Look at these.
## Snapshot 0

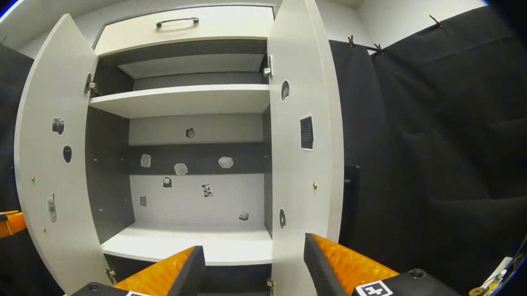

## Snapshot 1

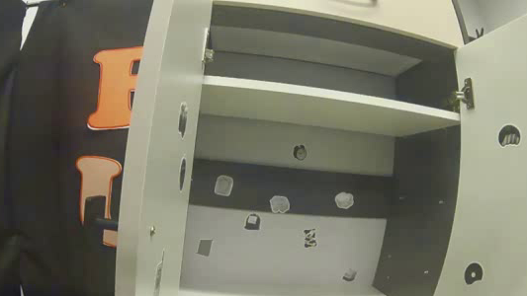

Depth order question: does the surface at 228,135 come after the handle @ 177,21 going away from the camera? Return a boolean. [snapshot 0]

True

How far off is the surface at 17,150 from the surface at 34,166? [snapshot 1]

8.6 cm.

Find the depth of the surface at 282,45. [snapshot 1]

55.4 cm.

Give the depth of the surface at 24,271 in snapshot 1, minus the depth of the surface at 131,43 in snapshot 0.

27.0 cm.

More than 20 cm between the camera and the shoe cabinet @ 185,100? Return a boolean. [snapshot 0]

True

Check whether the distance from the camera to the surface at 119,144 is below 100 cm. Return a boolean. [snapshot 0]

True

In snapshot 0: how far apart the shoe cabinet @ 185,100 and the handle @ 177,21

28.7 cm.

